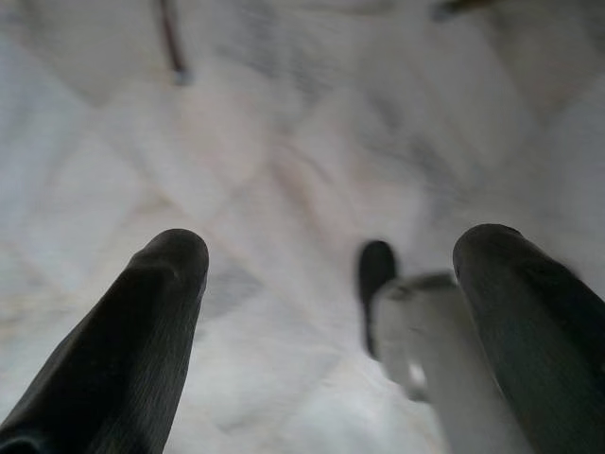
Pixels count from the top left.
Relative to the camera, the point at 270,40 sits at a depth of 59.7 centimetres.
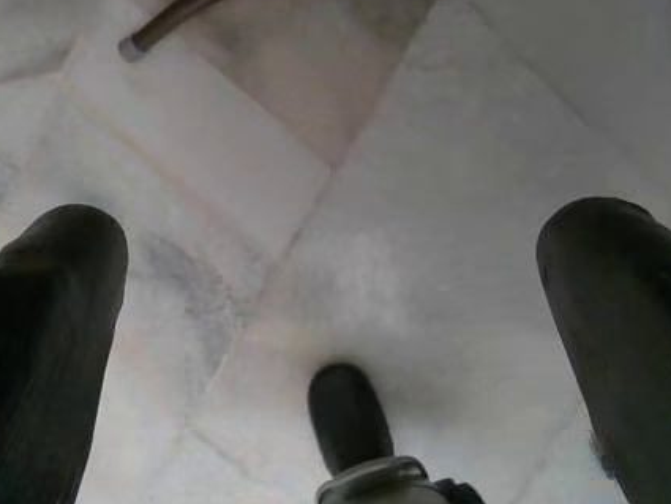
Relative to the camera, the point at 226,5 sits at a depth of 62.2 centimetres.
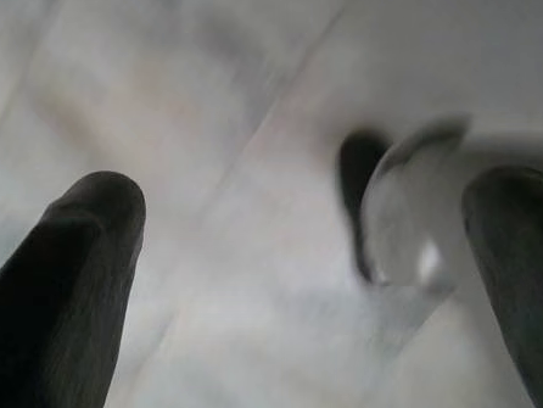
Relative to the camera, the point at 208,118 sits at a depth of 56.7 centimetres.
